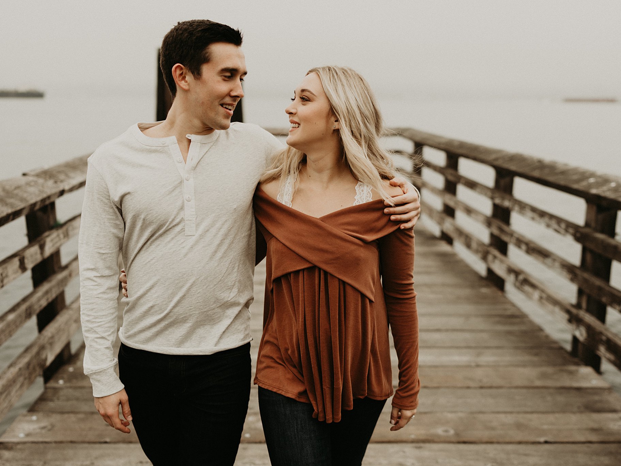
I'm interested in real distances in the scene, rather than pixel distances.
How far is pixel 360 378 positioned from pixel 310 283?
1.00 feet

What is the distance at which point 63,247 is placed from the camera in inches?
381

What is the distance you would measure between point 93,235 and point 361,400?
86cm

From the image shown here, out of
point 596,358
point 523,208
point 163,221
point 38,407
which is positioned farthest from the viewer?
point 523,208

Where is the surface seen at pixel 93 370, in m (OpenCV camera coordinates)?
(-0.58, 0.37, 1.56)

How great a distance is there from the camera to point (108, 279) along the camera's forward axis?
157 centimetres

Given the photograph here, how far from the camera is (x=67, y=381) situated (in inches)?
120

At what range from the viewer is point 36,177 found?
114 inches

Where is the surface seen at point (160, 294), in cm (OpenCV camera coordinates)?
(-41, 17, 159)

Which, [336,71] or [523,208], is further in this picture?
[523,208]

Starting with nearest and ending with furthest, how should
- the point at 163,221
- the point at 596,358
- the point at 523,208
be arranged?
the point at 163,221 → the point at 596,358 → the point at 523,208

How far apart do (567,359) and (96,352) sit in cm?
278

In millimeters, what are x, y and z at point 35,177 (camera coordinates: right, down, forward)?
(-1374, -279, 2888)

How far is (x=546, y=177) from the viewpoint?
3327mm

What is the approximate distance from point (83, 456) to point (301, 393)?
51.9 inches

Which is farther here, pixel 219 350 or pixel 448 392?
pixel 448 392

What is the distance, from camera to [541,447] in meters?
2.48

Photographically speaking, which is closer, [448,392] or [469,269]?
[448,392]

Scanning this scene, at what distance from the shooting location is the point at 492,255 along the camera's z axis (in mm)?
4556

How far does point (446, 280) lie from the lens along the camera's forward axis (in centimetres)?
494

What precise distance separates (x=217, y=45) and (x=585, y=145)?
101 feet

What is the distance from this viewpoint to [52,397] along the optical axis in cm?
285

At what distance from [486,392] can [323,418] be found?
5.53 feet
